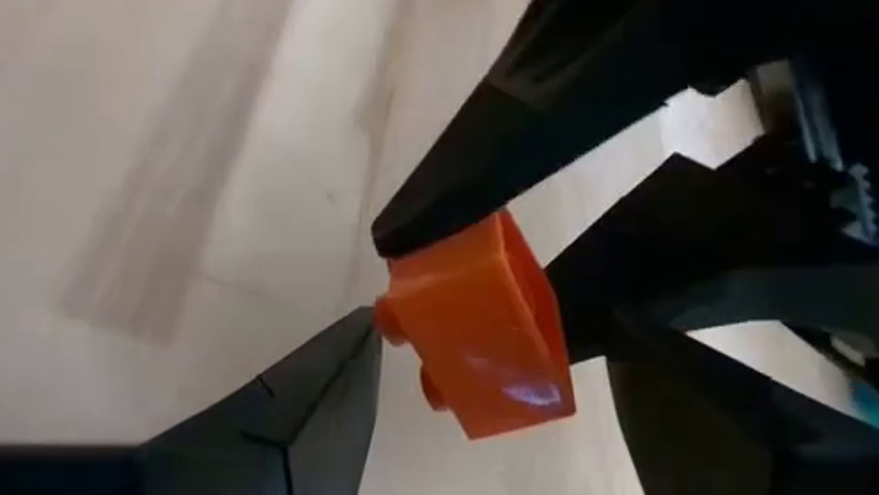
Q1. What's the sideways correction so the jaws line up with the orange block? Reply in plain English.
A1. In the left-right direction, the orange block is displaced from the claw by 0.5 cm to the left.

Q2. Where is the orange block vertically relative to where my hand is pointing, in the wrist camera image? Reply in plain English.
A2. In the eye-in-hand camera, the up/down gap between the gripper's aim and the orange block is 1.3 cm up.

